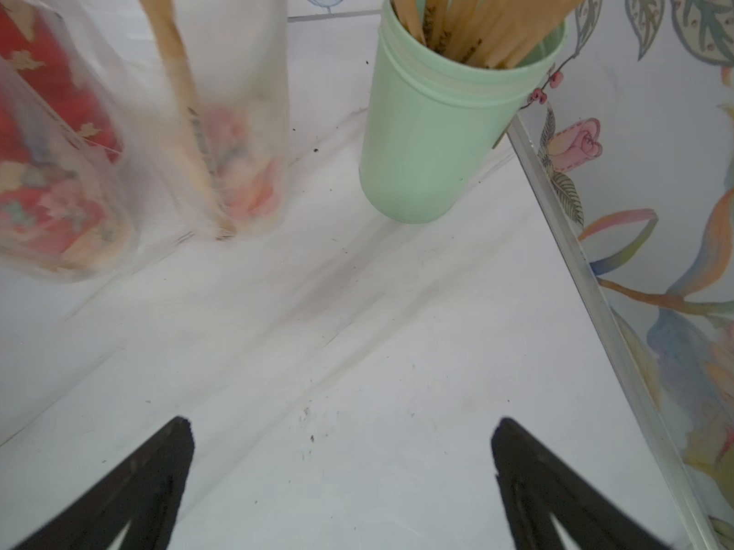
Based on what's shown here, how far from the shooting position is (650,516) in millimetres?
257

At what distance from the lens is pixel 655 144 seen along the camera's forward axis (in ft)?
0.97

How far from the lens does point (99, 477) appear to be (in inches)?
8.29

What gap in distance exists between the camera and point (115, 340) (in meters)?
0.24

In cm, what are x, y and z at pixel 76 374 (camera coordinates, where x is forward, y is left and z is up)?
(22.7, 23.0, -7.4)

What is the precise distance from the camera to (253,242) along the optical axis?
27.9 centimetres

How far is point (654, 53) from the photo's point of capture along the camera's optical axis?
0.28 m

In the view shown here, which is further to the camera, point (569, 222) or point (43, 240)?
point (569, 222)

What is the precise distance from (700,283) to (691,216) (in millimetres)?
53

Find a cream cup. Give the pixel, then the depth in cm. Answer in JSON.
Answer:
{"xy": [239, 157], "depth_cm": 17.2}

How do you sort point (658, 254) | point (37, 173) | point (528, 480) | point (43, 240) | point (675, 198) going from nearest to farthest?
point (528, 480), point (37, 173), point (43, 240), point (675, 198), point (658, 254)

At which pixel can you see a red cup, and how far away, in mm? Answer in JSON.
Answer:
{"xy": [6, 157], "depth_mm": 144}

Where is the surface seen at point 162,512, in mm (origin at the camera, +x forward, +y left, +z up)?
(80, 55, -60)

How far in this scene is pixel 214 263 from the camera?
0.27m

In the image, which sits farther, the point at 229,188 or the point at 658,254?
the point at 658,254

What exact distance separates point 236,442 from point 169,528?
0.533 ft

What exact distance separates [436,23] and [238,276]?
0.23 metres

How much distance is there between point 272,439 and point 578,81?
449 millimetres

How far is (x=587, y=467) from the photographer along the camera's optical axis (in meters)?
0.26
